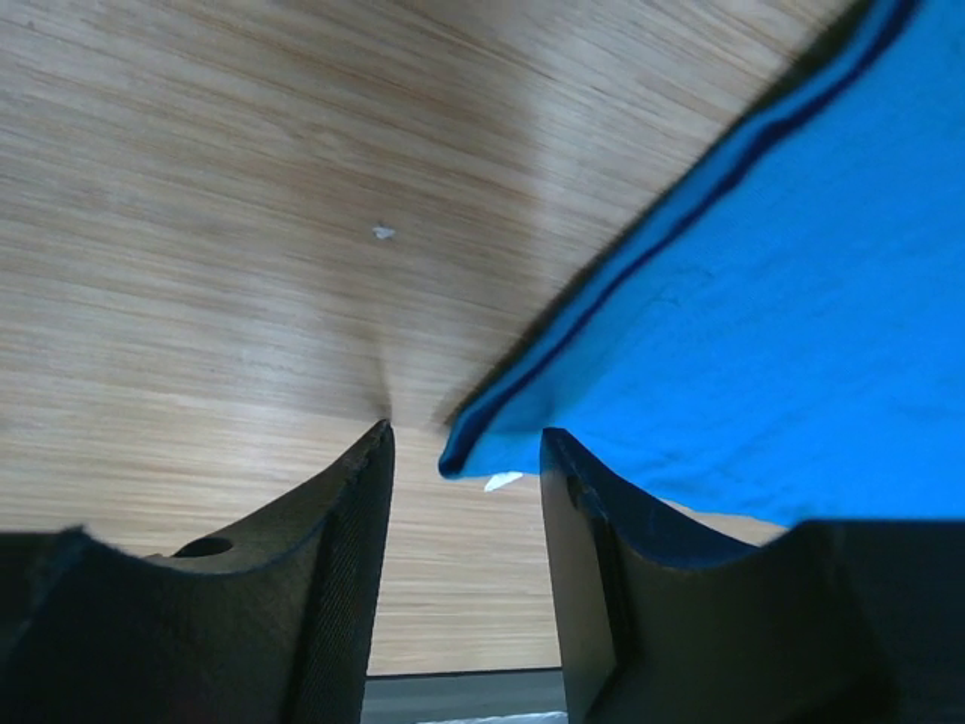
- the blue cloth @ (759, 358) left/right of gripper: Right.
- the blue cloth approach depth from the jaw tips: 17 mm.
